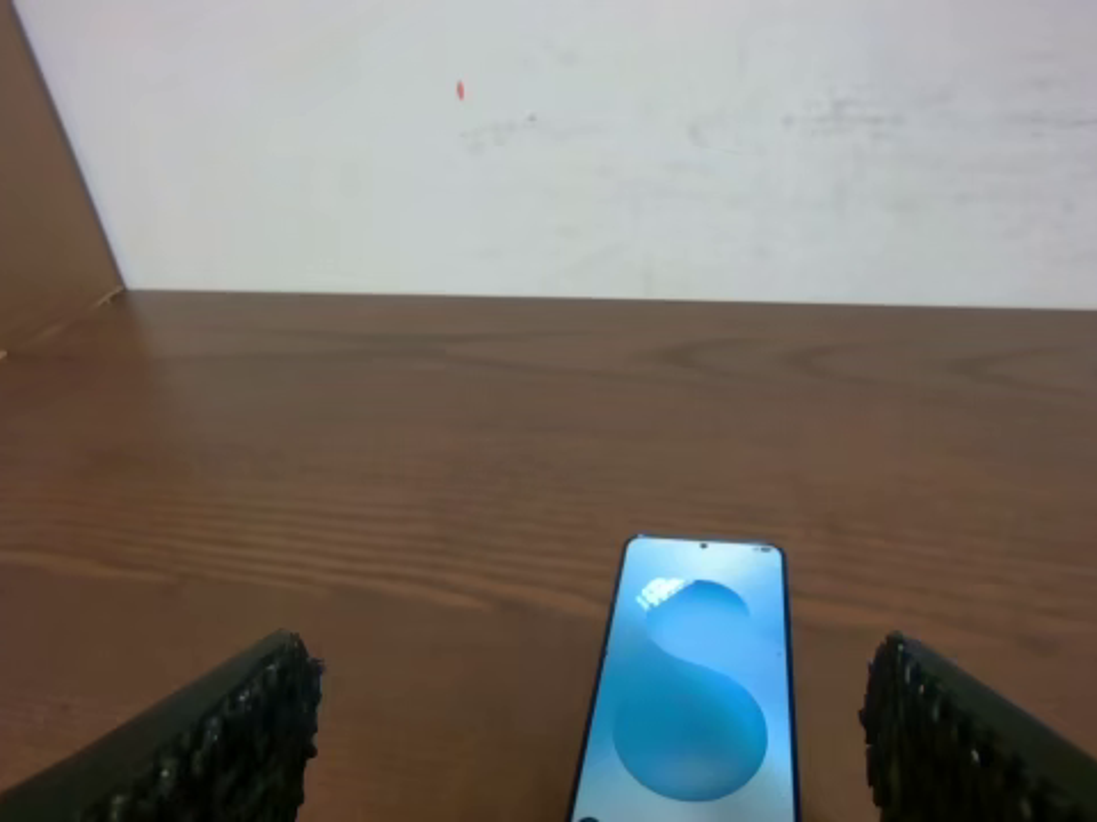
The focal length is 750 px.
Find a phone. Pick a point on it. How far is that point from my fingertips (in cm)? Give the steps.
Where the fingertips would meet: at (589, 675), depth: about 9.5 cm
Phone: at (686, 761), depth: about 25.5 cm
Forward = object depth - fingertip depth = 25.5 - 9.5 = 16.0 cm
Right of the fingertips: about 3.2 cm
Down from the fingertips: about 8.7 cm
Straight-line distance = sqrt(forward^2 + right^2 + down^2) = sqrt(16.0^2 + 3.2^2 + 8.7^2) = 18.5 cm
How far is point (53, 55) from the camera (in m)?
0.579
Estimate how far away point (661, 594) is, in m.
0.322
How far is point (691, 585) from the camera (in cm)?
32.5
